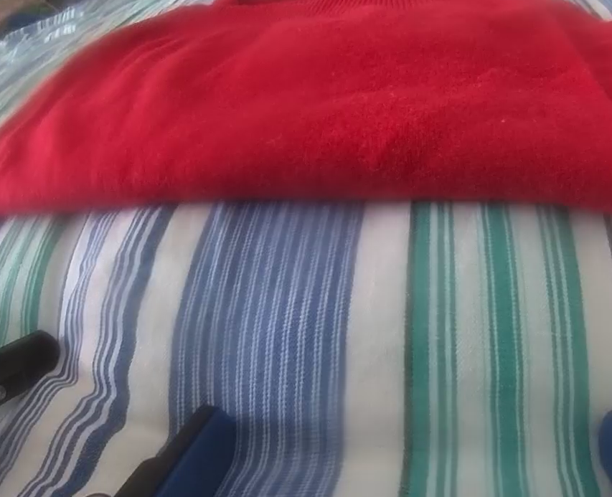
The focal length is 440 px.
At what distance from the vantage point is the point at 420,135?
129mm

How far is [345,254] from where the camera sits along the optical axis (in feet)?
0.40

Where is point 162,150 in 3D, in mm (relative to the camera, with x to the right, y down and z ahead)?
(-54, -36, 154)

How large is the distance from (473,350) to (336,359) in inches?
1.28

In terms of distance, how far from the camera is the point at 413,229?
0.408ft

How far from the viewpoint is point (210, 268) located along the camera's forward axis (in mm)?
130

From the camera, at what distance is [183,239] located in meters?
0.14

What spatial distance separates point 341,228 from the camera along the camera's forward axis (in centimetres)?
13.0

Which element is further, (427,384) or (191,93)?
(191,93)

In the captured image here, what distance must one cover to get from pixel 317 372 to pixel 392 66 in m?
0.12

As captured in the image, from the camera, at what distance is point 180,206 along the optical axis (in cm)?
15.2

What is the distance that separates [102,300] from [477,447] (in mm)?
116

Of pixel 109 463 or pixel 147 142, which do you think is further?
pixel 147 142

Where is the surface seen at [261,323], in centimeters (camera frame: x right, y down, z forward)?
(-1.2, 1.9, 11.3)

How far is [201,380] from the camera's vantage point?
10.6 centimetres

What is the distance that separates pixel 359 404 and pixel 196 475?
0.131 ft

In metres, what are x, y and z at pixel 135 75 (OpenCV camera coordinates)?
(-0.095, -0.091, 0.212)

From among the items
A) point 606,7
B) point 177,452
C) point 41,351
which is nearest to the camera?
point 177,452

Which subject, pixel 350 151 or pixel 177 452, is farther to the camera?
pixel 350 151

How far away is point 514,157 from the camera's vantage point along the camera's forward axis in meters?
0.12

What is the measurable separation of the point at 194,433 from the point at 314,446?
0.088 feet

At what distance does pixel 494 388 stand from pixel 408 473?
2.8 centimetres

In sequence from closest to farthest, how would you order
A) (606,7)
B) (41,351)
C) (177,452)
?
(177,452)
(41,351)
(606,7)
